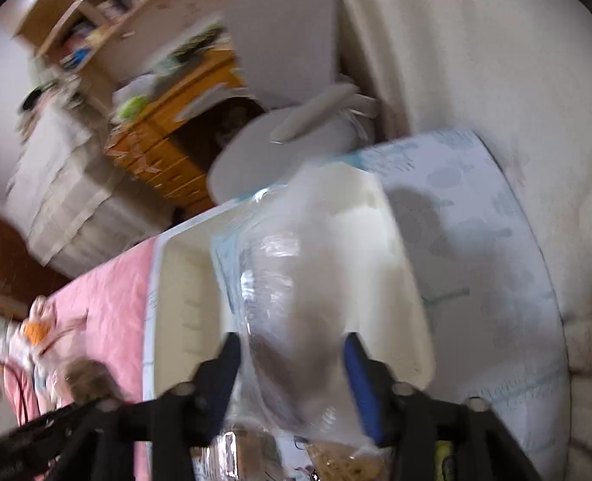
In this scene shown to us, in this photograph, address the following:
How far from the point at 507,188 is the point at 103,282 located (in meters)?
1.216

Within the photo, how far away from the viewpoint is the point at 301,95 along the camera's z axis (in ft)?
2.356

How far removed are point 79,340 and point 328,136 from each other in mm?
1200

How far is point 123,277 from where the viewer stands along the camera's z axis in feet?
2.519

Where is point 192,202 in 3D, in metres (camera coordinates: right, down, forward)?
(-0.640, -0.249, 1.544)

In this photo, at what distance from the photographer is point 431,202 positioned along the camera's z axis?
321mm

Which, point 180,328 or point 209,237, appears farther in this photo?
point 209,237

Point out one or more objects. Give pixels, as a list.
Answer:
- clear plastic bag (291,284)

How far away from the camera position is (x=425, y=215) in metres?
0.317

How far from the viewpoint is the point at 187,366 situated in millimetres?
317

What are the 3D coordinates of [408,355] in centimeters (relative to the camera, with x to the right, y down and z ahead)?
(12.1, 11.9, 24.2)

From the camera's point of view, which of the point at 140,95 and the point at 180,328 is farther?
the point at 140,95

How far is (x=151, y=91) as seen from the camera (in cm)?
105.6

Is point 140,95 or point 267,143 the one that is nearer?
point 267,143

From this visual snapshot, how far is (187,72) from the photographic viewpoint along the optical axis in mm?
944

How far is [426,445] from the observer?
4.7 cm

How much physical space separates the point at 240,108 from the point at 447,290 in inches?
62.22

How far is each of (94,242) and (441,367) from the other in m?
2.047
